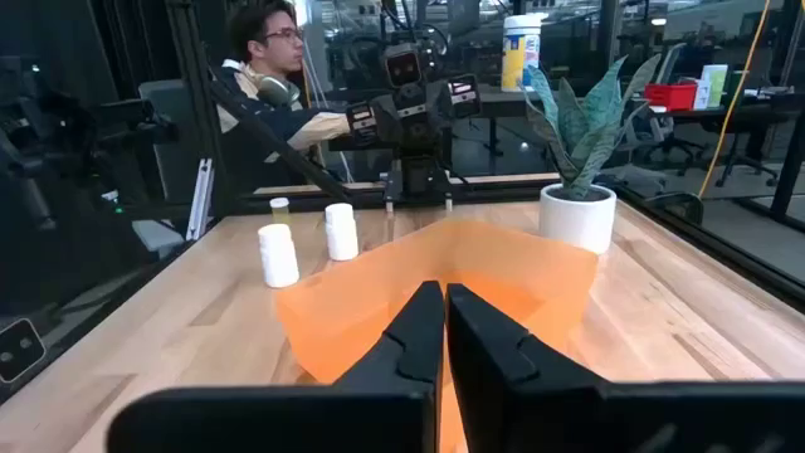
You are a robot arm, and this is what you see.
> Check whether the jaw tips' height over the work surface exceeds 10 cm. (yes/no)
Yes
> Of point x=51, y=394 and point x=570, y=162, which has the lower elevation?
Point x=51, y=394
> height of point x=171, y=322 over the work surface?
0.0 cm
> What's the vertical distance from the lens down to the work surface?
24.4 cm
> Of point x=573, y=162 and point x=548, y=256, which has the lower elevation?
Point x=548, y=256
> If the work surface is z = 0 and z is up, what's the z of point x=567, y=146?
13.1 cm
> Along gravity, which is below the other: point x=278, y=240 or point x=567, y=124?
Point x=278, y=240
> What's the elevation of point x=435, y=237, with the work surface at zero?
4.9 cm
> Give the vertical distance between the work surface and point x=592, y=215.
5.4 cm
